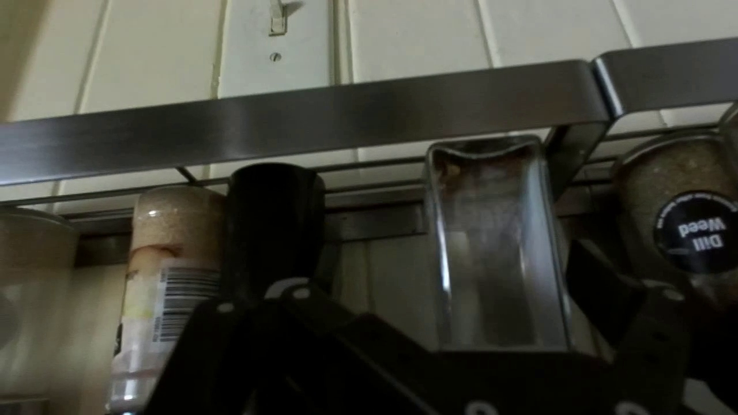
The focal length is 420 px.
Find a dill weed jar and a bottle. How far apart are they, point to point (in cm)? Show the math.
Dill weed jar: at (685, 184), depth ≈ 16.7 cm
Bottle: at (496, 248), depth ≈ 15.1 cm
Difference in the image plane ≈ 8.3 cm
Depth difference = 16.7 − 15.1 = 1.6 cm
Straight-line distance = √(difference in the image plane² + depth difference²) = √(8.3² + 1.6²) = 8.5 cm
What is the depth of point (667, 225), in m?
0.167
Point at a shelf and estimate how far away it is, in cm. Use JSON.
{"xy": [299, 126], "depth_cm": 14.1}
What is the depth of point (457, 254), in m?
0.150
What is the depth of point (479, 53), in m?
0.258
